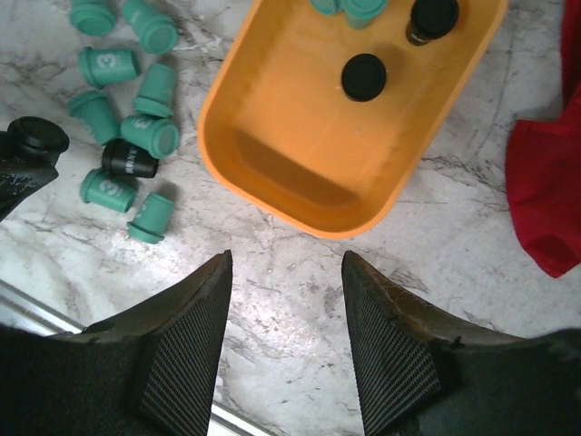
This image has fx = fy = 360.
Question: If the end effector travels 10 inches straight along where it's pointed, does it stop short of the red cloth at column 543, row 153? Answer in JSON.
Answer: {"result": false}

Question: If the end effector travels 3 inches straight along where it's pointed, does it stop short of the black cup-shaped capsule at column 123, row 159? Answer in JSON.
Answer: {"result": true}

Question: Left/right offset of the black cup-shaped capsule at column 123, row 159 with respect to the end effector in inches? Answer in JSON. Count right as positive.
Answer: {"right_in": -5.7}

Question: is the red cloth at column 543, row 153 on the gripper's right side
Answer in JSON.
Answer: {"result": true}

